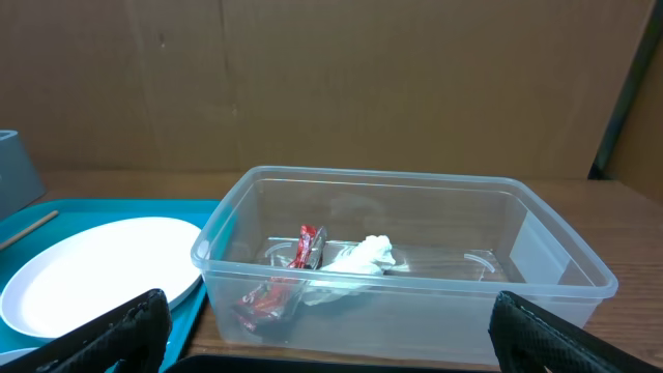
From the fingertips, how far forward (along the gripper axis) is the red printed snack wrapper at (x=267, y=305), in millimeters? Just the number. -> 134
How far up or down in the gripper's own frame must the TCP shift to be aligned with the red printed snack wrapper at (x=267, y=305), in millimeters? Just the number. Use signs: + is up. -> -129
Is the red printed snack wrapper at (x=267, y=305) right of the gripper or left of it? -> left
